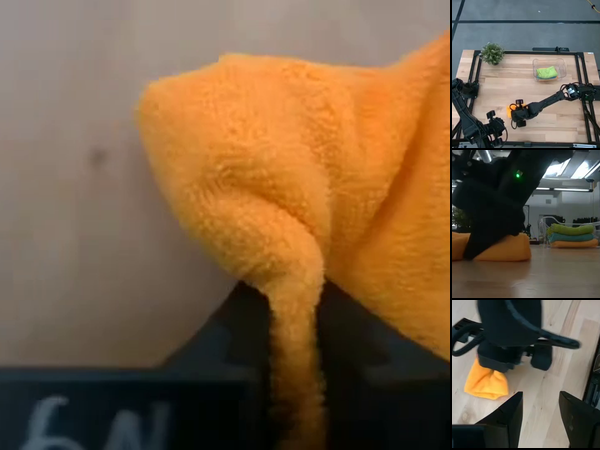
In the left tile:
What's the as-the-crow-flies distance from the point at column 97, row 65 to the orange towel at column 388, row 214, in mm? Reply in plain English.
A string stretched from the point at column 97, row 65 to the orange towel at column 388, row 214 would measure 84 millimeters.
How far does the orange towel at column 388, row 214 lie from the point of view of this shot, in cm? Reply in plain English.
The camera sees the orange towel at column 388, row 214 at a depth of 10.1 centimeters.
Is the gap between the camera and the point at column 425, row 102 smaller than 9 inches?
yes
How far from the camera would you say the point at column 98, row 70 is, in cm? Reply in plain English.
Relative to the camera, the point at column 98, row 70 sits at a depth of 10.6 centimeters.
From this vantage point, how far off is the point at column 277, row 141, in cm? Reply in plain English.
The estimated depth of the point at column 277, row 141 from the camera is 9.1 centimeters.
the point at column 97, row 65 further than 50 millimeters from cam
yes
